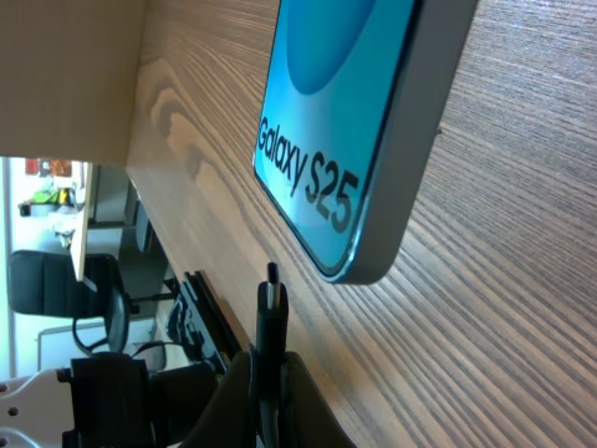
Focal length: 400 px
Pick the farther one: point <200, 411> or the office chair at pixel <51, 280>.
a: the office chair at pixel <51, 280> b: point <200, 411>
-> a
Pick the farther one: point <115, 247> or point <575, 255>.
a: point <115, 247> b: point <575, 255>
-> a
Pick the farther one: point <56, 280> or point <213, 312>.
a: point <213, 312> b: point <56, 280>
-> b
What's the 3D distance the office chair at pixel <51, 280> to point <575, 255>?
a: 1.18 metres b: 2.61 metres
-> b
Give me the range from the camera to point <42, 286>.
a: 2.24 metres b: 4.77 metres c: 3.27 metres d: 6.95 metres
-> a
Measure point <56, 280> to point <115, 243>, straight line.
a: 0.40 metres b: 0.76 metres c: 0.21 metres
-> a
